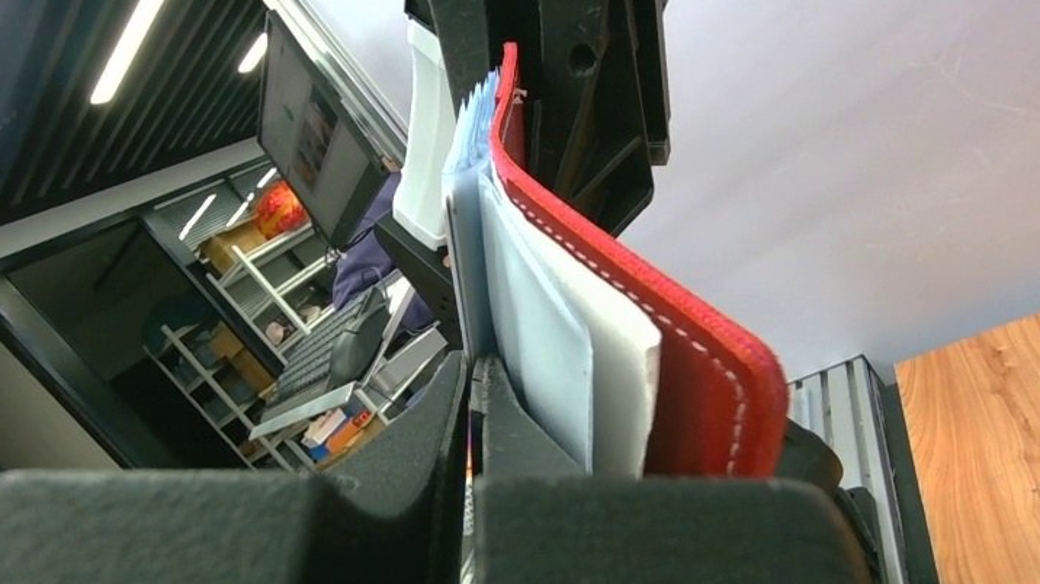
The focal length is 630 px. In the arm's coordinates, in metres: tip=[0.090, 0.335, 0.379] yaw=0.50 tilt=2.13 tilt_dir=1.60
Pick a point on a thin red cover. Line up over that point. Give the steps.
Thin red cover: pixel (722, 392)
Where the gripper would land: below the picture
Gap right in the picture ≈ 0.037 m
Gap up in the picture ≈ -0.074 m, ignoring height (the point only appears above the landing spot because of the viewpoint)
Picture right, in the arm's axes = (cos(yaw), sin(yaw)) = (cos(0.50), sin(0.50)) = (0.878, 0.479)
Picture up, in the arm's axes = (-sin(yaw), cos(yaw)) = (-0.479, 0.878)
Move = gap right × picture right + gap up × picture up = 0.037 × (0.878, 0.479) + (-0.074) × (-0.479, 0.878) = (0.068, -0.047) m
New position = tip + move = (0.090, 0.335) + (0.068, -0.047) = (0.158, 0.288) m
Length of the move = √(0.068² + (-0.047)²) = 0.083 m
Lined up to begin with (within 0.02 m)? 0.083 ≥ 0.02, so no
